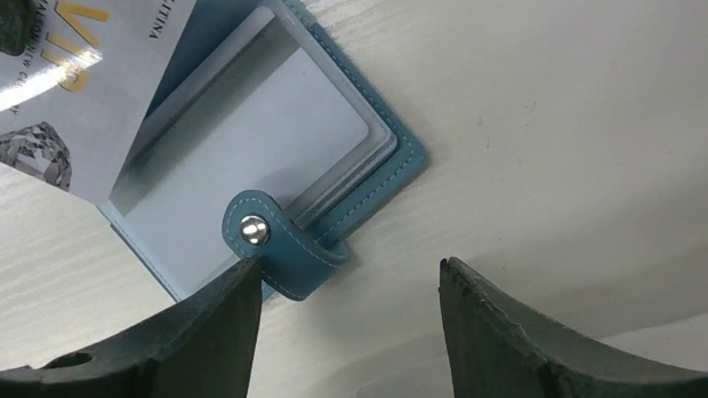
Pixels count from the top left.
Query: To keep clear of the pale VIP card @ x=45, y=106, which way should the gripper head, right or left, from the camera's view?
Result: right
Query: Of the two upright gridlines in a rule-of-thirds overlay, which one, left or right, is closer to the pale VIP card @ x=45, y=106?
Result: left
